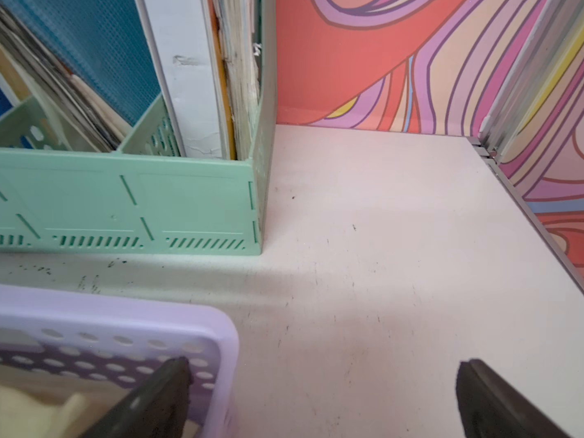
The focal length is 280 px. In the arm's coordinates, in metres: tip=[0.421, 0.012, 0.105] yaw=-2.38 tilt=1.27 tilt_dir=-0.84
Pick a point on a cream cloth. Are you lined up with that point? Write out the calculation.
Cream cloth: pixel (5, 416)
Spot straight below the gripper: (312, 437)
Error right in the image ≈ -0.107 m
Error up in the image ≈ -0.012 m (as if seen from straight overhead; perspective puts the point's pixel above the landing spot)
Image right, in the arm's axes = (cos(yaw), sin(yaw)) = (cos(-2.38), sin(-2.38)) = (-0.724, -0.690)
Image up, in the arm's axes = (-sin(yaw), cos(yaw)) = (0.690, -0.724)
Move = error right × image right + error up × image up = -0.107 × (-0.724, -0.690) + (-0.012) × (0.690, -0.724) = (0.069, 0.083) m
New position = tip + move = (0.421, 0.012) + (0.069, 0.083) = (0.490, 0.095) m
Length of the move = √(0.069² + 0.083²) = 0.108 m
Lined up (within 0.02 m)? 0.108 ≥ 0.02, so no
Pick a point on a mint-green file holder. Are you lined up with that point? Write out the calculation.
Mint-green file holder: pixel (119, 212)
Spot straight below the gripper: (312, 437)
Error right in the image ≈ -0.152 m
Error up in the image ≈ 0.112 m
Image right, in the arm's axes = (cos(yaw), sin(yaw)) = (cos(-2.38), sin(-2.38)) = (-0.724, -0.690)
Image up, in the arm's axes = (-sin(yaw), cos(yaw)) = (0.690, -0.724)
Move = error right × image right + error up × image up = -0.152 × (-0.724, -0.690) + 0.112 × (0.690, -0.724) = (0.187, 0.024) m
New position = tip + move = (0.421, 0.012) + (0.187, 0.024) = (0.608, 0.036) m
Length of the move = √(0.187² + 0.024²) = 0.189 m
Lined up (within 0.02 m)? 0.189 ≥ 0.02, so no
